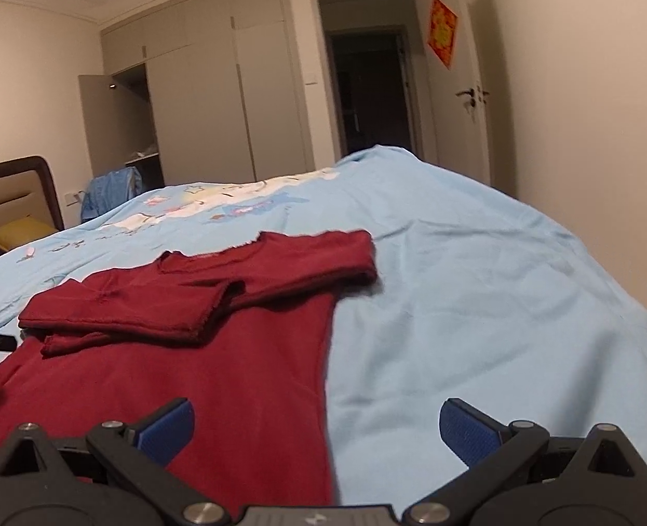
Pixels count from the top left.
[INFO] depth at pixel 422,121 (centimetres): 389.3
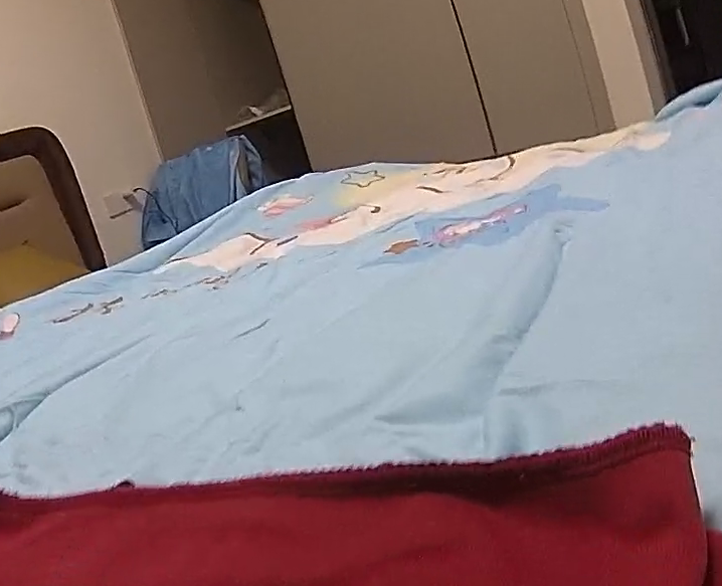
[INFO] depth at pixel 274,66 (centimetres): 386.1
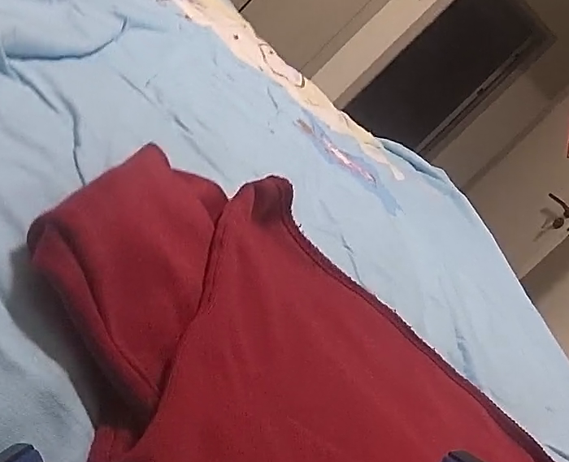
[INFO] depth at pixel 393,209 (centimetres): 90.9
